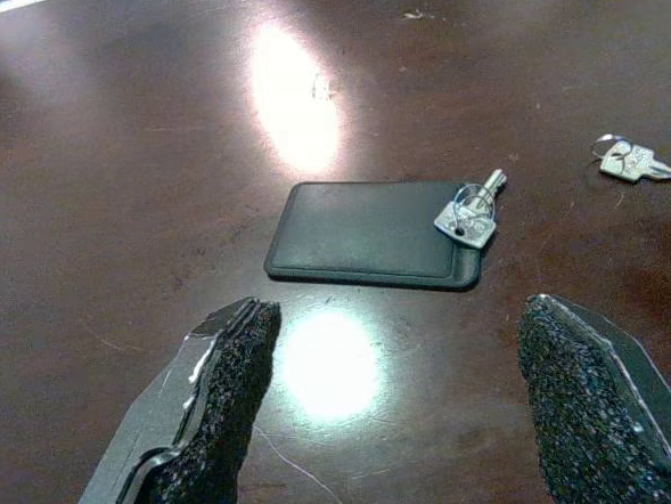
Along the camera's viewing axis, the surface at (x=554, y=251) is 20.9 centimeters out.
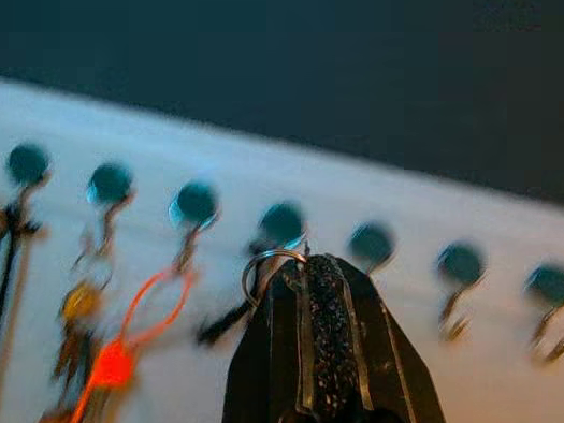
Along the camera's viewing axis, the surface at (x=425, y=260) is 19.9 centimeters out.
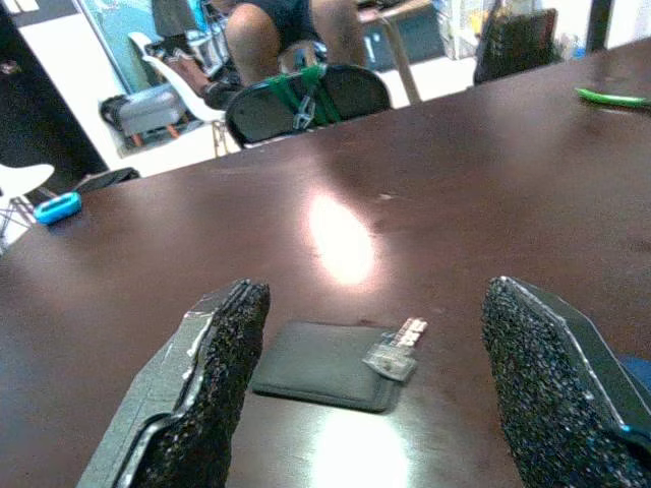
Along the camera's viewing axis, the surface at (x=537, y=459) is 7.8 centimeters out.
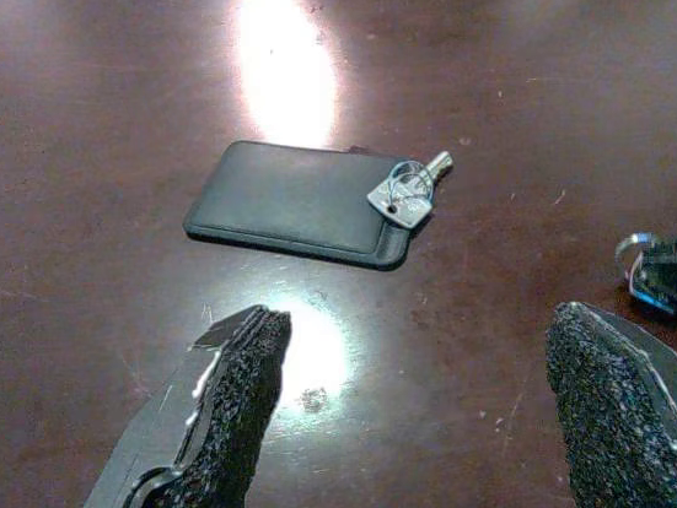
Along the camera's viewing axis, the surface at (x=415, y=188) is 23.5 centimeters out.
